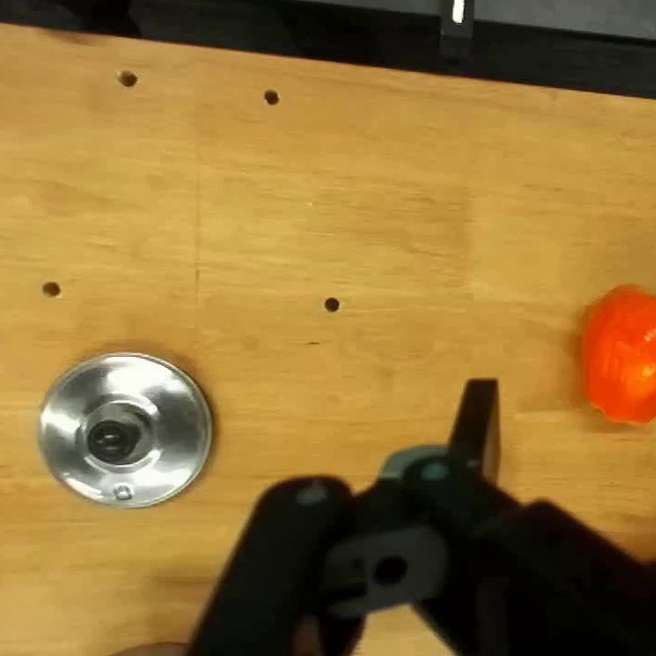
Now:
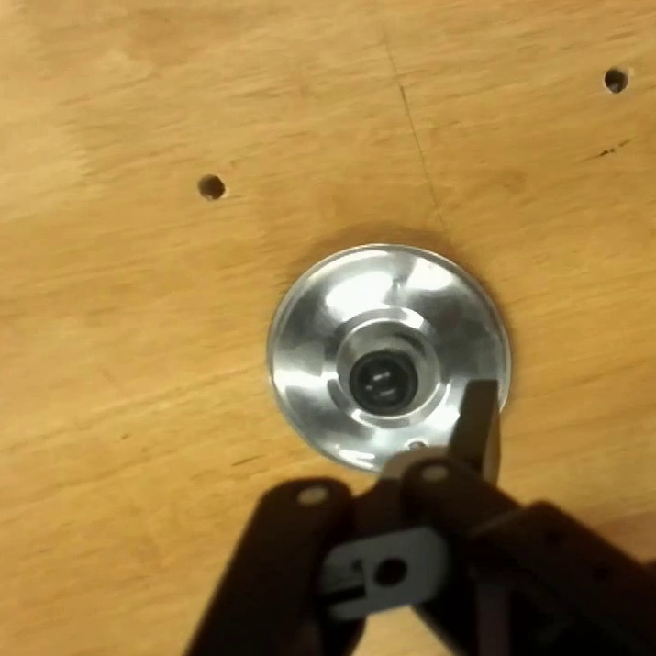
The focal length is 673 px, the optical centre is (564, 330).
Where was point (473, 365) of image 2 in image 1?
[180, 447]
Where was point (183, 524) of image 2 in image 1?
out of view
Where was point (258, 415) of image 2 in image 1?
[20, 438]
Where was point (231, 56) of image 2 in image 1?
[97, 221]
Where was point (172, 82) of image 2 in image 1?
[52, 224]
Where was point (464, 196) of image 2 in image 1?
[215, 342]
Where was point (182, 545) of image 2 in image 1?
out of view
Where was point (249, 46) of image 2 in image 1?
[111, 219]
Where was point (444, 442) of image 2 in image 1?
[142, 491]
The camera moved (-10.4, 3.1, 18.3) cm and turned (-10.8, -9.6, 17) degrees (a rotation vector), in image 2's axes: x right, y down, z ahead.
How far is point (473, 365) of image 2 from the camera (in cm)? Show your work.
Same point in image 1: (180, 447)
Lens distortion: small
Corrected for the turn = (180, 447) rotated by (10.8, 9.6, -17) degrees = (351, 398)
Disparity in x = 351 - 473 = -122 px
Pixels from centre = 351 - 564 = -213 px
Depth = (focal length * move right - pixels from centre * move ahead) / disparity = (673 * (-10.4) - (-213) * 18.3) / (-122) = (-6999.2 - (-3897.9)) / (-122) = -3101.3 / (-122) = 25.4 cm
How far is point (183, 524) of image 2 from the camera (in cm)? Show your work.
Same point in image 1: out of view, so can't triangulate
Depth by eye ~ 27.7 cm
